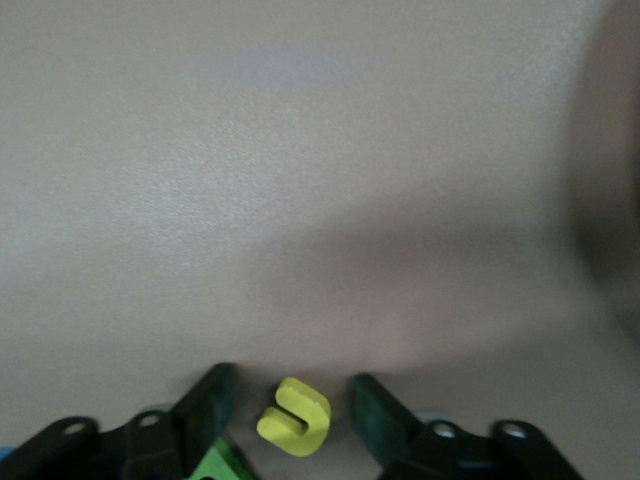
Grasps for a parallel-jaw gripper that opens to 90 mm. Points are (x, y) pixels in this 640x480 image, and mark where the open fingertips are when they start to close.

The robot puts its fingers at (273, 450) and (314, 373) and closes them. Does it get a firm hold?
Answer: Yes

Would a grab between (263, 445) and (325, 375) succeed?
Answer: Yes

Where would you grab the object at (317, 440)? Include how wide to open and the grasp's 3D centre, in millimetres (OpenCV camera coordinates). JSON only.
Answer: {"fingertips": [[247, 381], [350, 448]], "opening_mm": 46, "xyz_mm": [-9, 66, 147]}

